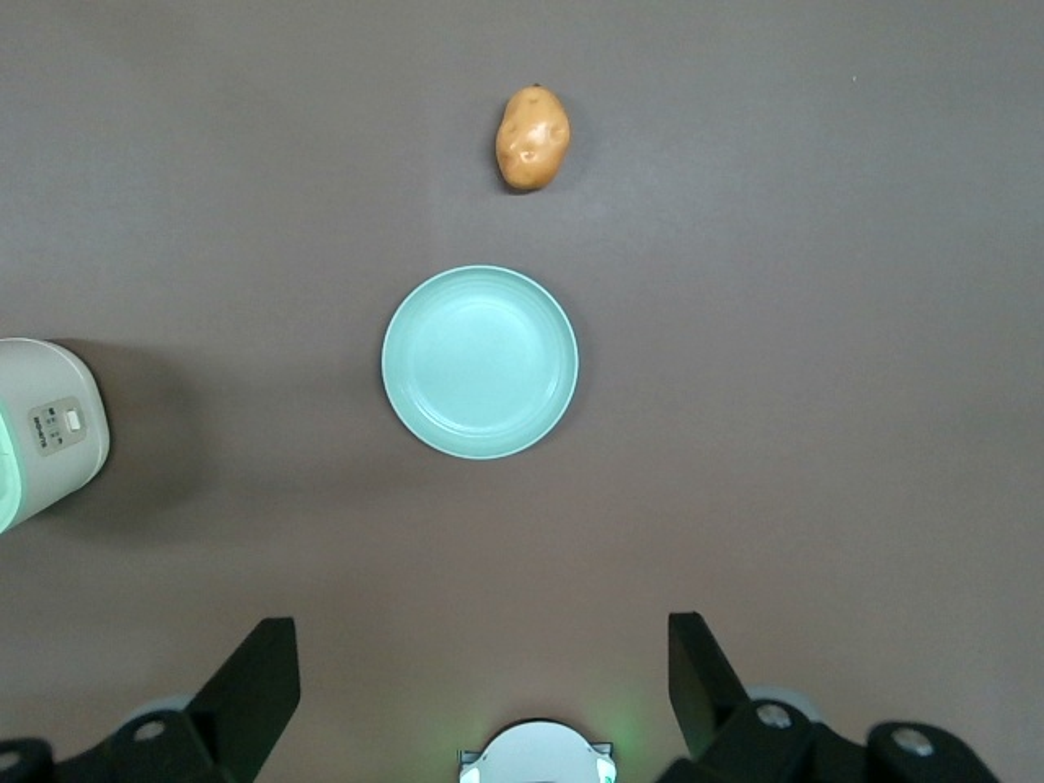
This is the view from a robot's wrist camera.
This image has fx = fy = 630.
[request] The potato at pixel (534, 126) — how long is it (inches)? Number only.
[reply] 3.6
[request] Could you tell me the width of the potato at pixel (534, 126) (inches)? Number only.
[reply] 2.5
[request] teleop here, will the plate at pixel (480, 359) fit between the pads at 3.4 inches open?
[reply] No
